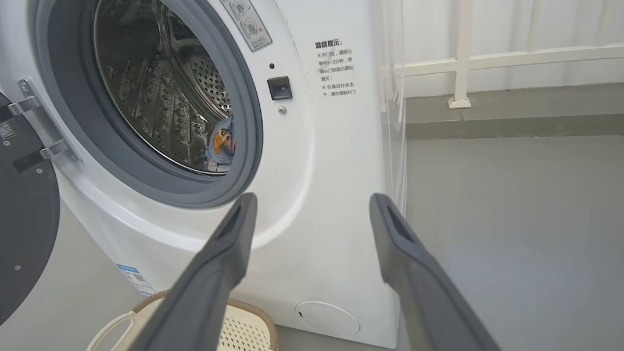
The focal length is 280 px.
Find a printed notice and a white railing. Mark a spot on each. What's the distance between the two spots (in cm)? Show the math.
Printed notice: pixel (334, 52), depth ≈ 22.2 cm
White railing: pixel (504, 57), depth ≈ 85.2 cm
Offset across the image ≈ 62.8 cm
Depth offset = 85.2 − 22.2 = 63.0 cm
Straight-line distance = √(offset across the image² + depth offset²) = √(62.8² + 63.0²) = 89.0 cm
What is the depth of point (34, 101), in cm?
38.5
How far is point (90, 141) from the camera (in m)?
0.41
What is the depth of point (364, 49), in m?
0.21
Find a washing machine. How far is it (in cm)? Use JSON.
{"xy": [166, 81], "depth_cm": 63.3}
